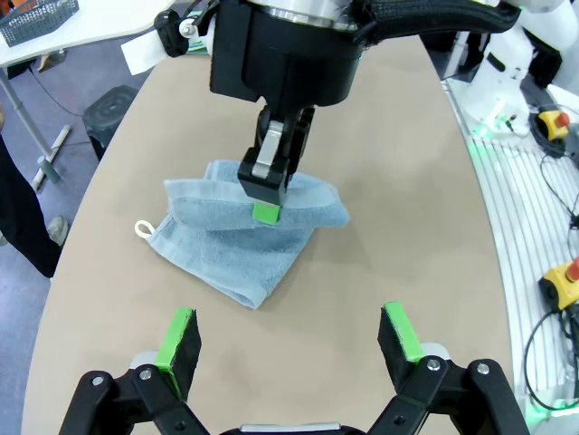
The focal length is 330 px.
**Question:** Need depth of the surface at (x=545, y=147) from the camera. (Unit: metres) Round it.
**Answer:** 0.69m

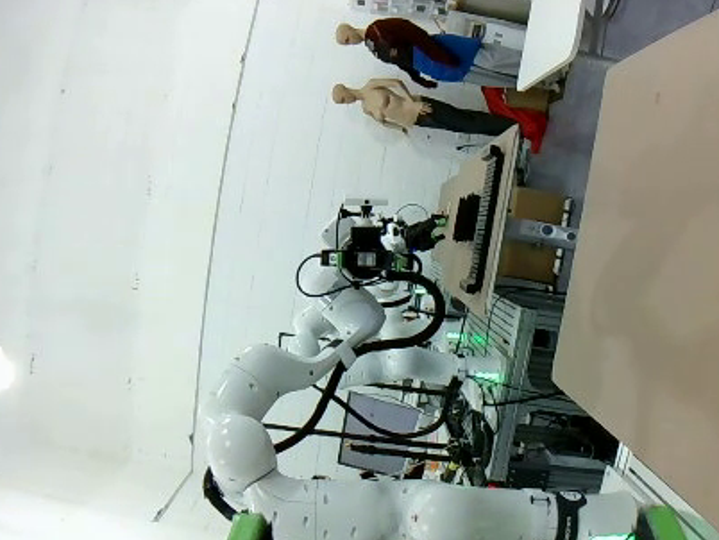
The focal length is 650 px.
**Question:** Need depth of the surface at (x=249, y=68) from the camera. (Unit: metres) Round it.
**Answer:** 5.09m

